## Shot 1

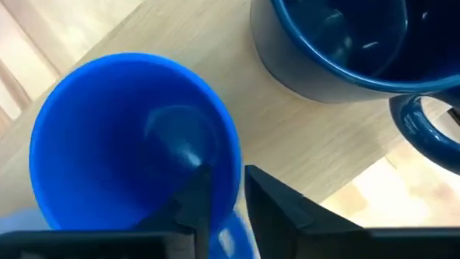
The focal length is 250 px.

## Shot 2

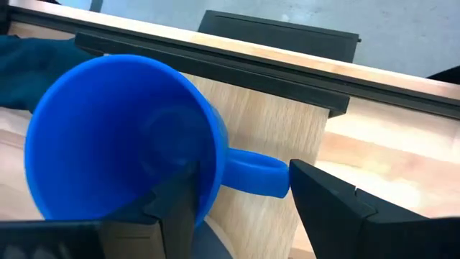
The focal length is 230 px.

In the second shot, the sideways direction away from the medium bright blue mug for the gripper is right.
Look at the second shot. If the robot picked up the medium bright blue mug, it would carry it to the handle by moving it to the right in the frame.
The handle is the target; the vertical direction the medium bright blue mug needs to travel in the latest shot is down.
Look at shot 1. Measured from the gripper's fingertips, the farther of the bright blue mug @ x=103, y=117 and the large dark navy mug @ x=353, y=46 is the large dark navy mug.
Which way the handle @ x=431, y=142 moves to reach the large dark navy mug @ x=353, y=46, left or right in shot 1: left.
